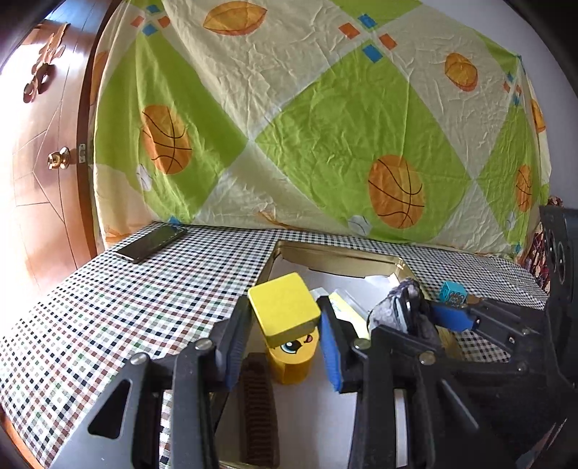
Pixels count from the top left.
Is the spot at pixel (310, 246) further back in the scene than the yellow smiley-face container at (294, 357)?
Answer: Yes.
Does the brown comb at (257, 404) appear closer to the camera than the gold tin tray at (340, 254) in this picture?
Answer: Yes.
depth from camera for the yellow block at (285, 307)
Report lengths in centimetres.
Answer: About 10.5 cm.
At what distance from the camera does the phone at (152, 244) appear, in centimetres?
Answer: Around 37.1 cm.
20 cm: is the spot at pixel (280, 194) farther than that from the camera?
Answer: Yes.
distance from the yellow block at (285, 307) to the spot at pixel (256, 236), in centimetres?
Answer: Just about 36.9 cm.
